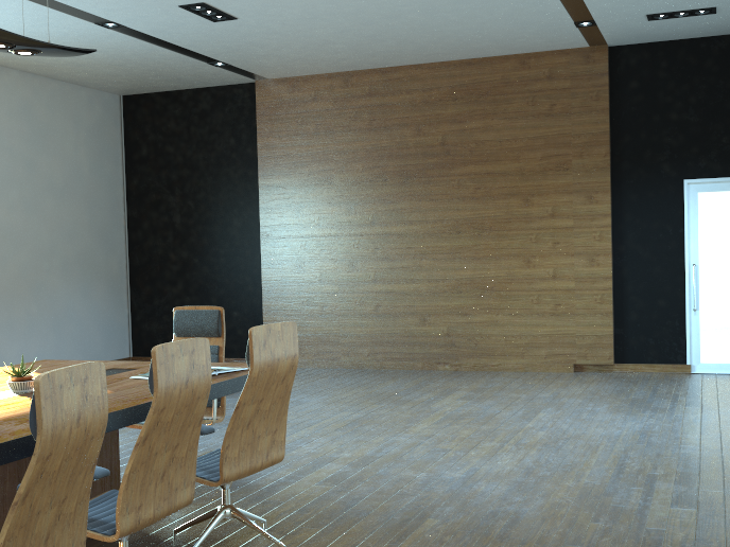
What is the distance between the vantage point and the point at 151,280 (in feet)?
42.4

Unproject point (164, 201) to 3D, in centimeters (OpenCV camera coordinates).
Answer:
(-272, -97, 1280)

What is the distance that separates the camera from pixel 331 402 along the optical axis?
9166mm

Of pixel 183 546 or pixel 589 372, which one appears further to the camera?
pixel 589 372

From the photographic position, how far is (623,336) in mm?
10733

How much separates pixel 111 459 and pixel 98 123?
27.3 feet

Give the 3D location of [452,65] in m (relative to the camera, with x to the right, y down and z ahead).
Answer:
(1.04, -2.48, 11.24)

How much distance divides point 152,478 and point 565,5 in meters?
6.72

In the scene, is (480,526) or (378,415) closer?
(480,526)

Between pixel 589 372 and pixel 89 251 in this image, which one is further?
pixel 89 251

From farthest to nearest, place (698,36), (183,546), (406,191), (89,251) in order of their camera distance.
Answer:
1. (89,251)
2. (406,191)
3. (698,36)
4. (183,546)

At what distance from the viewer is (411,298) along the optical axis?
11.5 m

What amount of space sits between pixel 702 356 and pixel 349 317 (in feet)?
13.8

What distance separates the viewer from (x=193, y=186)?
41.5 ft

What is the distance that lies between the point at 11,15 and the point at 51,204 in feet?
11.1

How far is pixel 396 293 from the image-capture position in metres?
11.6

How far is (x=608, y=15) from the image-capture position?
9.26 meters

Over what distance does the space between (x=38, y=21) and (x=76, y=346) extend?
4567 mm

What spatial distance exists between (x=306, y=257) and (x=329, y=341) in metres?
1.12

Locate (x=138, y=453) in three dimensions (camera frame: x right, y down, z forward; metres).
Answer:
(-0.86, 0.68, 3.54)

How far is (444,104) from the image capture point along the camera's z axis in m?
11.3

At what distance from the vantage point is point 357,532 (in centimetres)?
485

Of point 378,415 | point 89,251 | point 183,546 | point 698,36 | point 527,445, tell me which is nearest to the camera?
point 183,546
